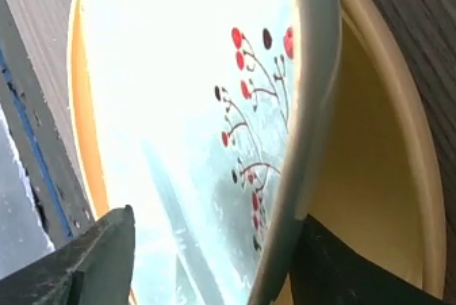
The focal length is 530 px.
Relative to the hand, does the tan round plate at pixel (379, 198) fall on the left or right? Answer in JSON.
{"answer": "right"}
